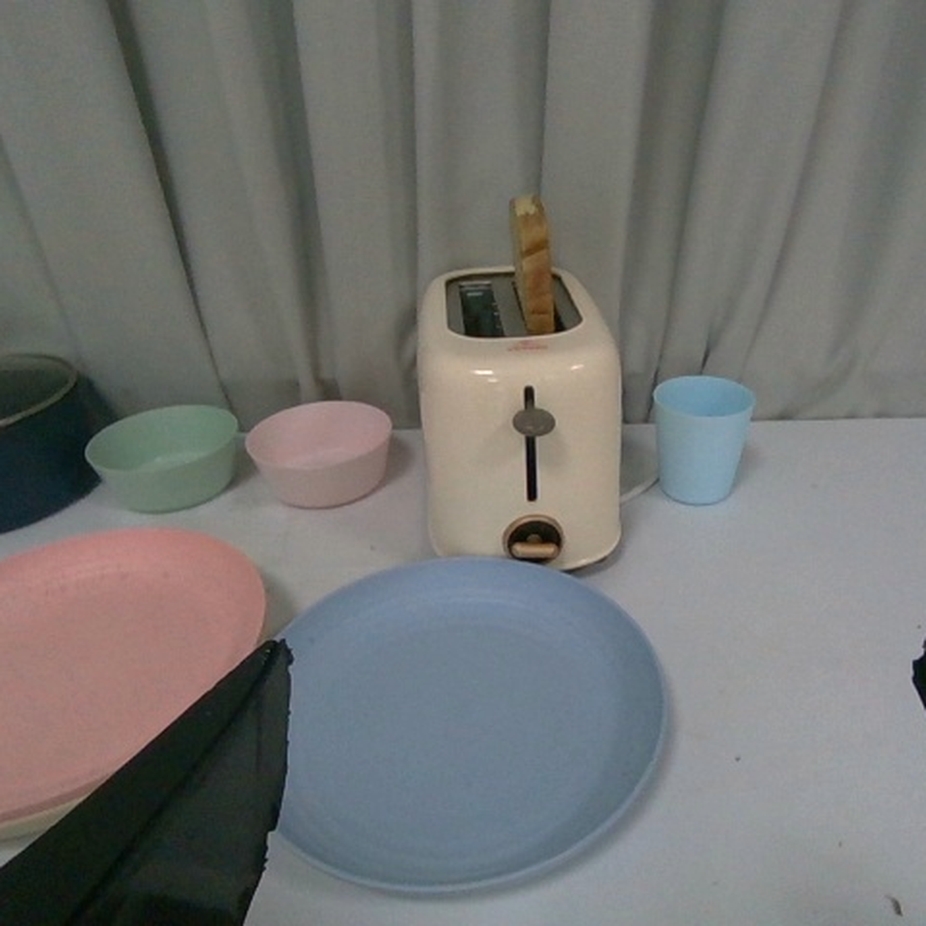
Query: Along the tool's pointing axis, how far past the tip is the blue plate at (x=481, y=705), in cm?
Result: 23.1 cm.
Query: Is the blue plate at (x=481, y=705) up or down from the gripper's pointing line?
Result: Down.
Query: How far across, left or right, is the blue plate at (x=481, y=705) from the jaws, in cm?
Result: Left: 2.5 cm.
